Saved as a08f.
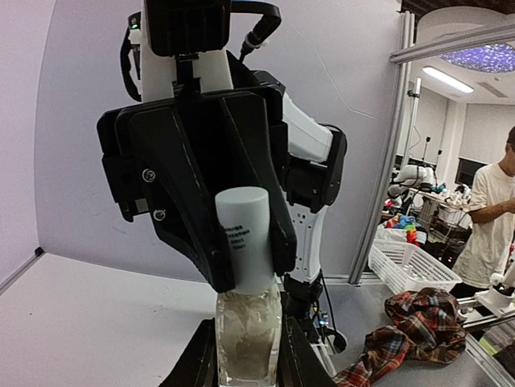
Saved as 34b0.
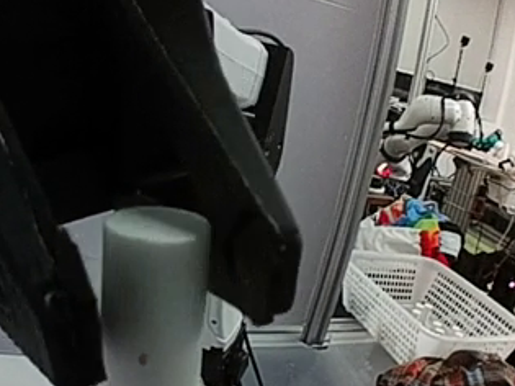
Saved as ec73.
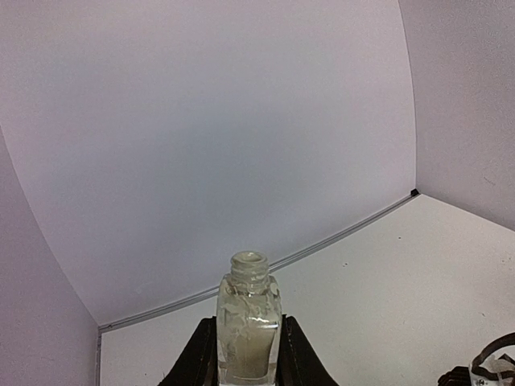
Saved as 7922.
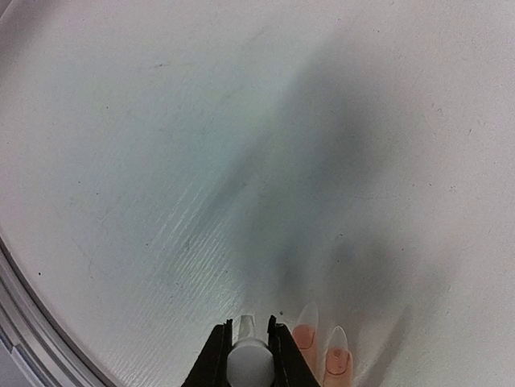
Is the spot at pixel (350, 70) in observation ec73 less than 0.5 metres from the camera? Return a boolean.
false
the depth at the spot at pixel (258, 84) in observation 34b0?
Estimated at 0.436 metres.
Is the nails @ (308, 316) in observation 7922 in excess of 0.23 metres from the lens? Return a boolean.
false
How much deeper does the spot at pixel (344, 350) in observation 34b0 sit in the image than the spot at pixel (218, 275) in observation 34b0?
It's 0.816 metres farther away.
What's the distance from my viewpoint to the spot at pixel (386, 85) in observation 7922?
I'd say 0.135 metres.
